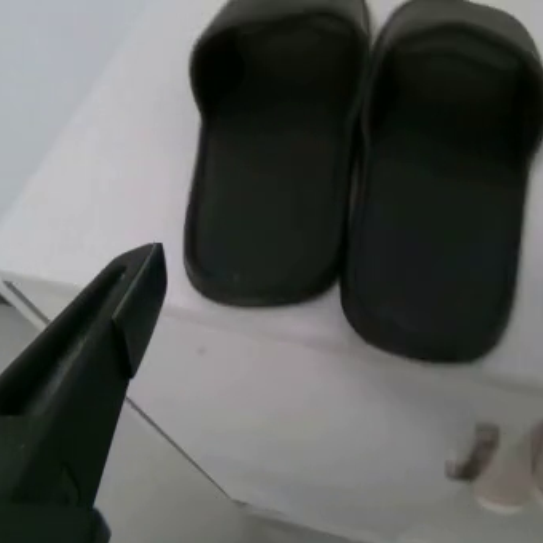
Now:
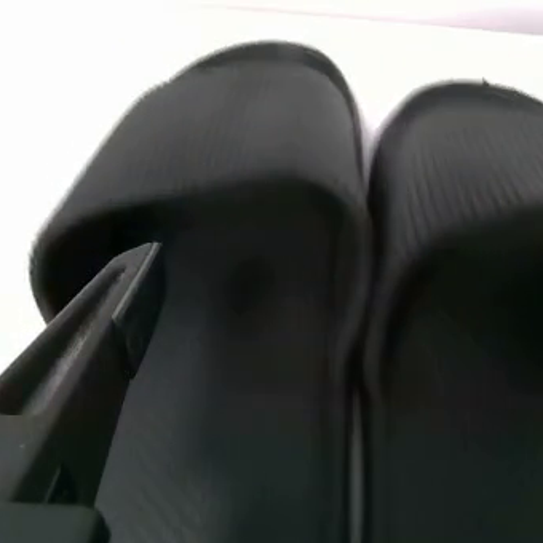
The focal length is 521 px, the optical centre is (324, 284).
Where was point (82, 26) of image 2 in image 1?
out of view
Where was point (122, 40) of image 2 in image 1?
out of view
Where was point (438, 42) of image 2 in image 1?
out of view
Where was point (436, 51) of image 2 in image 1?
out of view
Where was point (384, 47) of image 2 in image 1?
out of view
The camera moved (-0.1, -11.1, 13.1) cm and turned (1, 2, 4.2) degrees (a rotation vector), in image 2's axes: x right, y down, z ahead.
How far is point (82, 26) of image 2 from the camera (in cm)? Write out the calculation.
In image 1: out of view, so can't triangulate
Depth by eye ~ 28.9 cm
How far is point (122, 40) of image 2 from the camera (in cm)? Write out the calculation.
In image 1: out of view, so can't triangulate
Depth by eye ~ 28.5 cm
